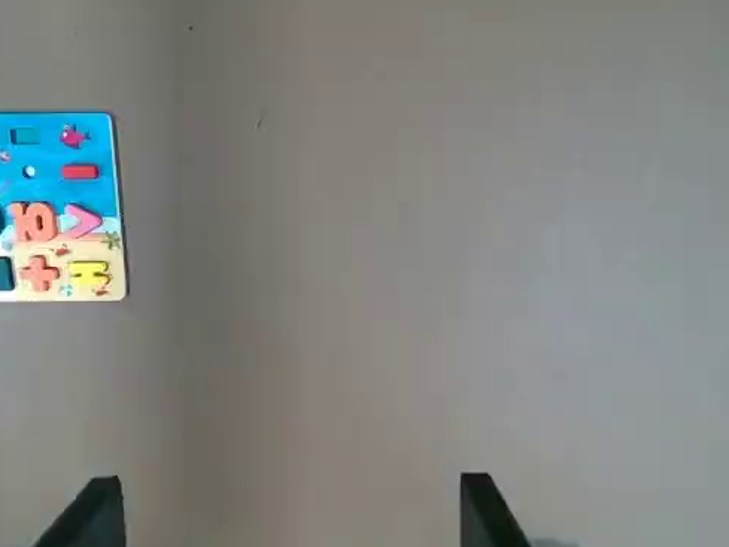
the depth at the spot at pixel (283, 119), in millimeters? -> 526 mm.
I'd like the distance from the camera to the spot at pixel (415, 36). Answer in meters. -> 0.514 m.
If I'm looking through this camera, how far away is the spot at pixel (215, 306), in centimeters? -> 56.0 cm.
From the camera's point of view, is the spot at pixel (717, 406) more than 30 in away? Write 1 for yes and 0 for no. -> 0
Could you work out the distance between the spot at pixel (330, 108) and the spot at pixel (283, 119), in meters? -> 0.044 m.
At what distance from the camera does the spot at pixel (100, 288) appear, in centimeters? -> 54.6 cm.
